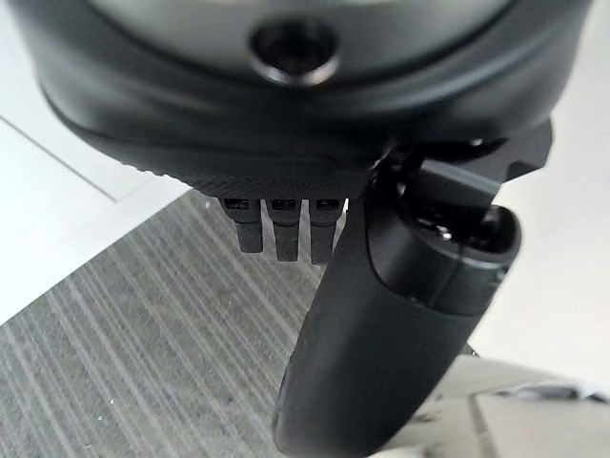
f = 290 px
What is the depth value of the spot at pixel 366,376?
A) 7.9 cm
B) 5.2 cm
A
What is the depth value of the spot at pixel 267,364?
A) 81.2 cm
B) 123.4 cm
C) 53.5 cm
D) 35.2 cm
C
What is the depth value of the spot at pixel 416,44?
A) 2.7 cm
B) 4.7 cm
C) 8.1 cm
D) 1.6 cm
B
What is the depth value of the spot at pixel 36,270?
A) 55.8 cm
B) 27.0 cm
A
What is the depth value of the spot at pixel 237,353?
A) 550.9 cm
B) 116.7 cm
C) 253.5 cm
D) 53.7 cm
D
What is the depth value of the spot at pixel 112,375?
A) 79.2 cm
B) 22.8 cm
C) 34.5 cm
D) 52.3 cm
D
